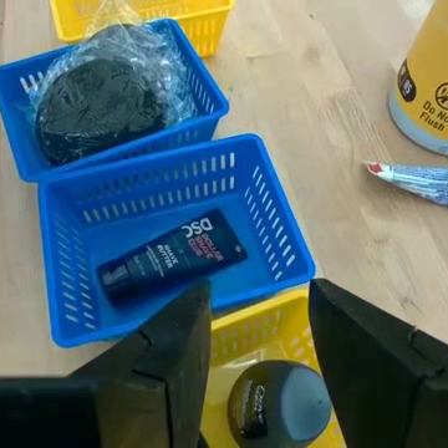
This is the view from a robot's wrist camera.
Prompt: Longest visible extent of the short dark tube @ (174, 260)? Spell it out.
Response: ten centimetres

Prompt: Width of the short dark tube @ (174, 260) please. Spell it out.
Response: three centimetres

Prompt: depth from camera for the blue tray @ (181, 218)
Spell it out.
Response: thirty-one centimetres

